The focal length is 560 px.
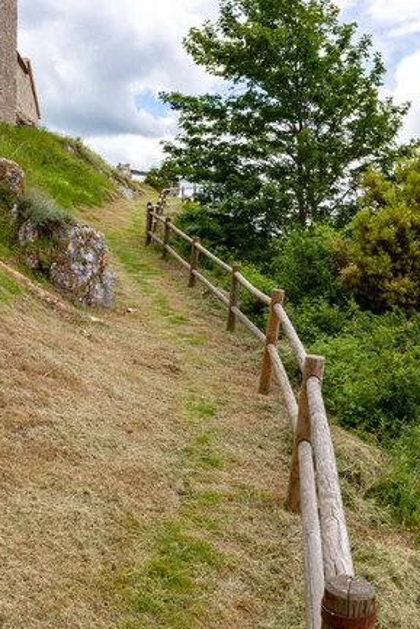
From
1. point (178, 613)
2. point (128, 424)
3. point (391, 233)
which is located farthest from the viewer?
point (391, 233)

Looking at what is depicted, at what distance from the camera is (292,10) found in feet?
41.1

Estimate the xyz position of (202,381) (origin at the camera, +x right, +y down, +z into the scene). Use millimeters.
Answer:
(-80, 745, 6153)

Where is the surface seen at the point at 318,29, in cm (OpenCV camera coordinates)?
(240, -625, 1255)

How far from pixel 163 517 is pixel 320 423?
1293 mm

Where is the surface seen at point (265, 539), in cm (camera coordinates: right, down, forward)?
(34, 141, 341)

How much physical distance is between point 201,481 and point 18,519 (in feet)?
4.48

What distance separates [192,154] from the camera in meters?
12.7

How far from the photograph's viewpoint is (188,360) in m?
6.72

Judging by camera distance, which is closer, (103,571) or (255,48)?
(103,571)

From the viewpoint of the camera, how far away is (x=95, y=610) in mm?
2625

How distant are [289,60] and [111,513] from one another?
1149cm

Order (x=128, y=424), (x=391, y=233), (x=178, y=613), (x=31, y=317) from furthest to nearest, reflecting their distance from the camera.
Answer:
(x=391, y=233)
(x=31, y=317)
(x=128, y=424)
(x=178, y=613)

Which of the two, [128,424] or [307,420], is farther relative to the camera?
[128,424]

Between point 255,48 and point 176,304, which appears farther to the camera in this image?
point 255,48

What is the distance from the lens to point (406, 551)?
11.0ft

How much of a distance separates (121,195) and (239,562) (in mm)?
22236

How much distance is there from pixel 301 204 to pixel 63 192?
7118mm

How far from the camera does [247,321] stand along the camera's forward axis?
7109mm

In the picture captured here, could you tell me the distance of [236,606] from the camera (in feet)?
9.20

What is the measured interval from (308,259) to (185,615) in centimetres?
764

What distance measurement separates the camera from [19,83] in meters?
29.6

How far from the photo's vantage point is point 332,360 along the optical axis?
6.37 meters
